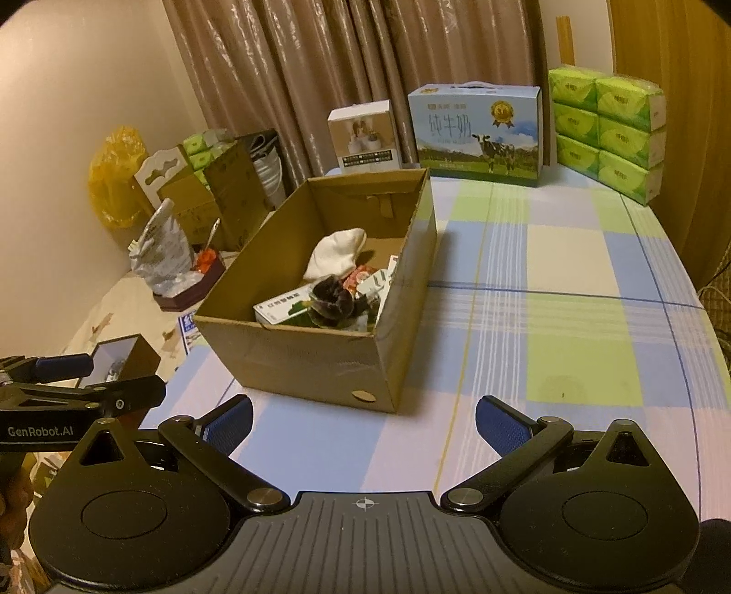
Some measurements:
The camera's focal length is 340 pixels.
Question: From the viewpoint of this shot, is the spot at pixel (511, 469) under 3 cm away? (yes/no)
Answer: no

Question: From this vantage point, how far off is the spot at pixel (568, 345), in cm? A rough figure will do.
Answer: approximately 36 cm

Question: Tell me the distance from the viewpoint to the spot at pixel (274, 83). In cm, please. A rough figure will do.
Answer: approximately 136 cm

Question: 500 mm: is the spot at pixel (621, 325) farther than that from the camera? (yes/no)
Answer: no

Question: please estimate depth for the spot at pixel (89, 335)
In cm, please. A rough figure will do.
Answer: approximately 113 cm

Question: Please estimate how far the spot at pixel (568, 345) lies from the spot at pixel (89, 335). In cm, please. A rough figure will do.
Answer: approximately 164 cm

